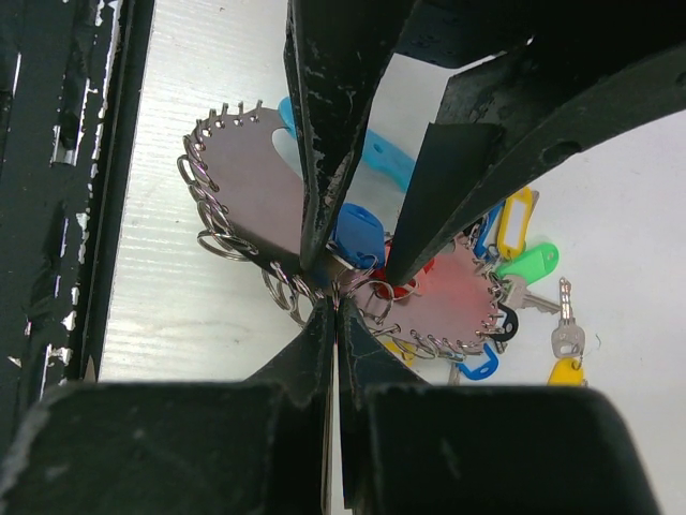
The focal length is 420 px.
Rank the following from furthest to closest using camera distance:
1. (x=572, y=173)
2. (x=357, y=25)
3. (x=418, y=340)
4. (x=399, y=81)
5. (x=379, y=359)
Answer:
(x=572, y=173)
(x=399, y=81)
(x=418, y=340)
(x=379, y=359)
(x=357, y=25)

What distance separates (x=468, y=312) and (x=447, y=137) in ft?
0.32

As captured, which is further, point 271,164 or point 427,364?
point 427,364

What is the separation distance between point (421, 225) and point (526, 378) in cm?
18.4

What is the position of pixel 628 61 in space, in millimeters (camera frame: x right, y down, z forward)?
(48, -33, 69)

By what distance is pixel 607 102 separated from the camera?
7.9cm

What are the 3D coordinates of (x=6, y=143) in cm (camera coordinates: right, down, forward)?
(-15.8, -5.4, 19.5)

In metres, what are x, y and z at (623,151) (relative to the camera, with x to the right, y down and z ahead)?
(0.198, -0.076, 0.293)

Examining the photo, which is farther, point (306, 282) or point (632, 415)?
point (632, 415)

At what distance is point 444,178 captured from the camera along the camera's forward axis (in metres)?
0.13

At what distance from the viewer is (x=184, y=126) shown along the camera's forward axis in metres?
0.22

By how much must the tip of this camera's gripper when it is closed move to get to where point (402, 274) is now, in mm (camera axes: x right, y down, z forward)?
(23, -11, -1)

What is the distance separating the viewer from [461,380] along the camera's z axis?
257mm

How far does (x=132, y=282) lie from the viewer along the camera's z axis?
0.689 feet

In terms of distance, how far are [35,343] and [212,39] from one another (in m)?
0.18

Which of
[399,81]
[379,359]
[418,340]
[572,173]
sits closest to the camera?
[379,359]

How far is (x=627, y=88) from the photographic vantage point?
0.243 feet

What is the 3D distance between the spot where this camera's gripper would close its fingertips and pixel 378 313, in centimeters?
2.4

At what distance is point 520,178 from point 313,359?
0.07m

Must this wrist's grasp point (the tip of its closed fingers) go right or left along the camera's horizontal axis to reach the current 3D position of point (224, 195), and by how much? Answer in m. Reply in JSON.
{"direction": "left", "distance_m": 0.041}

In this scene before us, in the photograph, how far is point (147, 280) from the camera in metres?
0.21

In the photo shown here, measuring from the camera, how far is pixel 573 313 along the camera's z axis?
28.0 centimetres

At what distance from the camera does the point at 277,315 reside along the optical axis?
0.23m

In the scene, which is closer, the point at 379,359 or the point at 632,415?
the point at 379,359

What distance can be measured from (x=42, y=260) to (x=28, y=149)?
5.3 cm

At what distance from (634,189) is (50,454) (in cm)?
35.6

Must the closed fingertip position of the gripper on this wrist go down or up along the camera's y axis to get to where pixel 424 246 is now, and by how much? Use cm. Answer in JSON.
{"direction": "up", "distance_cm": 2.1}
